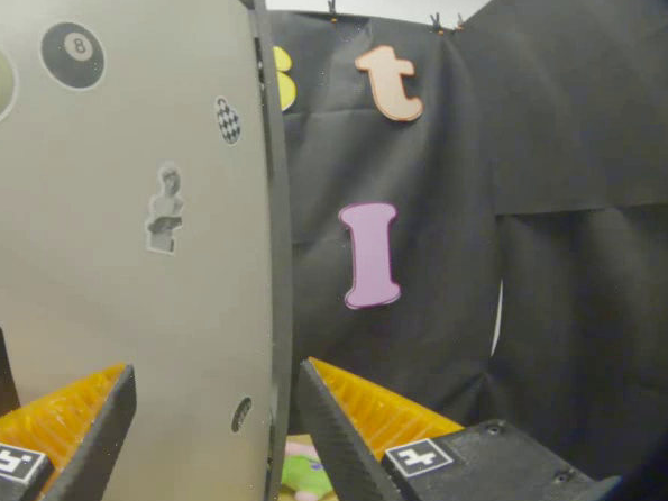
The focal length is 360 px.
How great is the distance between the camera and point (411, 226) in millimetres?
961

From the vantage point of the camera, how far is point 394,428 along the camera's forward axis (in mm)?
105

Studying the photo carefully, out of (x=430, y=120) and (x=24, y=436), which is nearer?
(x=24, y=436)

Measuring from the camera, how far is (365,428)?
108 mm

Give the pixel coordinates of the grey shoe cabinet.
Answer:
[57, 266]

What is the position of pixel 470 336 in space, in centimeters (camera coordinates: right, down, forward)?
(42.0, 27.9, 97.0)

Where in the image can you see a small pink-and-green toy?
[307, 474]

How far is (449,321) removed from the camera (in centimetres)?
97.1

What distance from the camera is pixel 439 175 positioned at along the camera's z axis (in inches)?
37.84

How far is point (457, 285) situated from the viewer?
96.8 centimetres

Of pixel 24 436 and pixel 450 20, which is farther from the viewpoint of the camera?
pixel 450 20

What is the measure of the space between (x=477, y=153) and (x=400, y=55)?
40.3 cm

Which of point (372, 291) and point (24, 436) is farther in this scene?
point (372, 291)

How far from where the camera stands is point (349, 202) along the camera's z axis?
0.945 meters

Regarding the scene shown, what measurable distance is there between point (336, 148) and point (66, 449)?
0.948m

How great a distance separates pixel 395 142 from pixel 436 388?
798mm

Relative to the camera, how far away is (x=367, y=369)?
0.955 m

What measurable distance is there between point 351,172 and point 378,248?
23.7cm

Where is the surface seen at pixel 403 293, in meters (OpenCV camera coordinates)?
(0.194, 0.131, 0.961)
